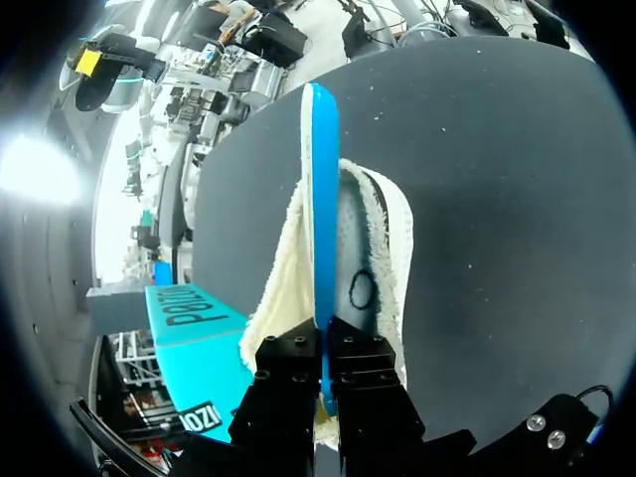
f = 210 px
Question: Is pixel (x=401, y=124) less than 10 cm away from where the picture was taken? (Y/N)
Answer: N.

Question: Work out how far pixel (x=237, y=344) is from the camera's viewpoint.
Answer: 24.9 cm, roughly.

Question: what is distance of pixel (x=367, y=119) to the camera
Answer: Somewhere near 17.2 cm.

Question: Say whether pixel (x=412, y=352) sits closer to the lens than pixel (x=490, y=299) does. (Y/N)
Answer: N.

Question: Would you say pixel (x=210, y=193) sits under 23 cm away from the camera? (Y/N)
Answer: N.

